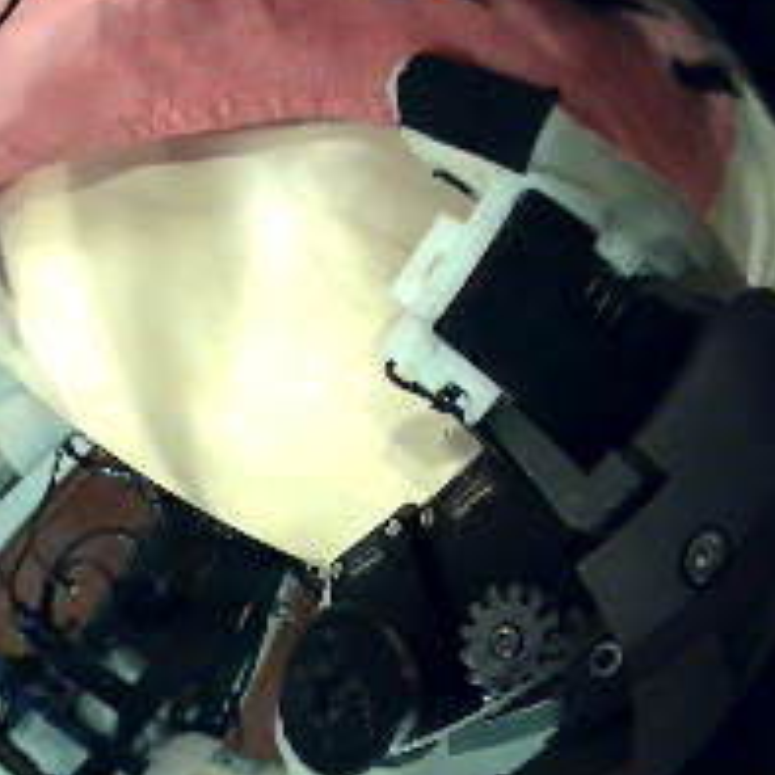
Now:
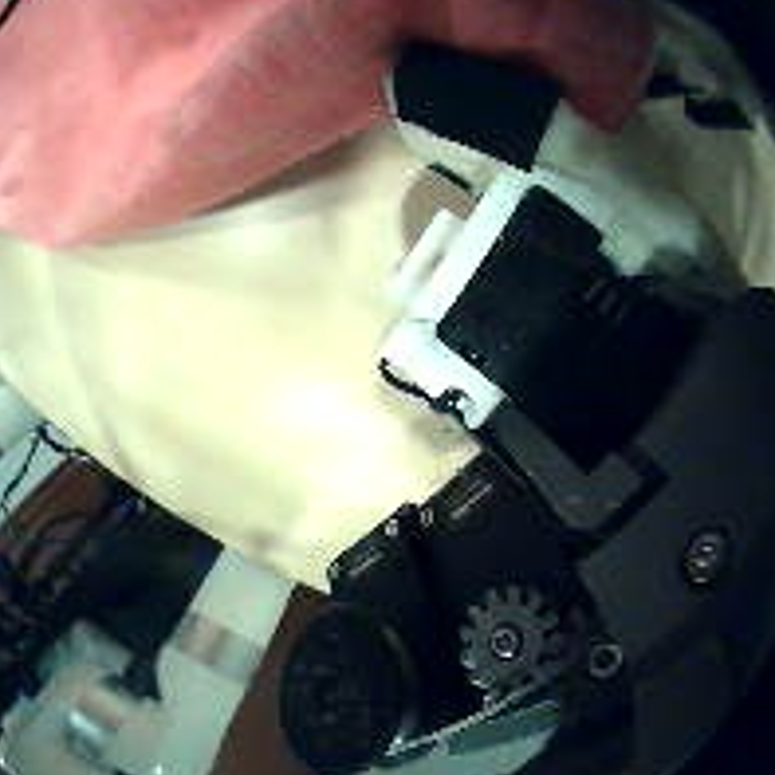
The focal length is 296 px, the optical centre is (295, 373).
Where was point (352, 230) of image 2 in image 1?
moved
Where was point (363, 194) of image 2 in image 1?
moved
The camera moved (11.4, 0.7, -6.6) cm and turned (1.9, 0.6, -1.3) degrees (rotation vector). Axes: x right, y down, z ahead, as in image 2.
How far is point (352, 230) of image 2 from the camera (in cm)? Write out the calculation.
Match in image 1: it moved, so can't triangulate
Estimated depth ≈ 8.8 cm
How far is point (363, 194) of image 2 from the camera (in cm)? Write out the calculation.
Match in image 1: it moved, so can't triangulate
Estimated depth ≈ 8.1 cm
